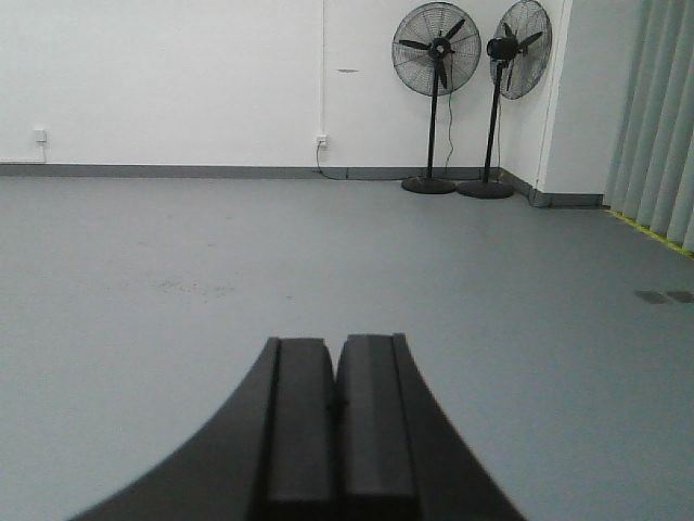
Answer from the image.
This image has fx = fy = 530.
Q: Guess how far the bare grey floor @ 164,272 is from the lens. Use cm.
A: About 239.1 centimetres
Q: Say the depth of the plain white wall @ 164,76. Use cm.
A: About 376.1 centimetres
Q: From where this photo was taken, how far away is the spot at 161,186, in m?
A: About 3.740 metres
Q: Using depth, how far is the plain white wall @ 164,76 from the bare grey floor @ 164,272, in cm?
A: About 192.7 centimetres
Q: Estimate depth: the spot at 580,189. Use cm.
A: About 334.6 centimetres
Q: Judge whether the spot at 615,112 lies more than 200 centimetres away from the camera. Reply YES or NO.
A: YES
